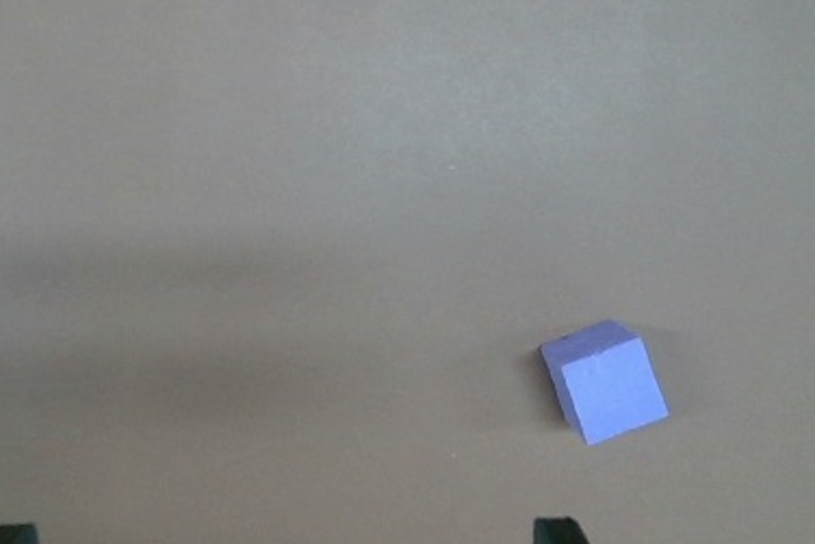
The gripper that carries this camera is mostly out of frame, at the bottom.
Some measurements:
Would you need to slide right to line up with the purple block at pixel (603, 373)?
A) Yes B) No

A) Yes

How far should I advance the hand so its fingertips are level with the purple block at pixel (603, 373)?
A) 17.8 cm B) 8.1 cm C) 39.1 cm

C) 39.1 cm

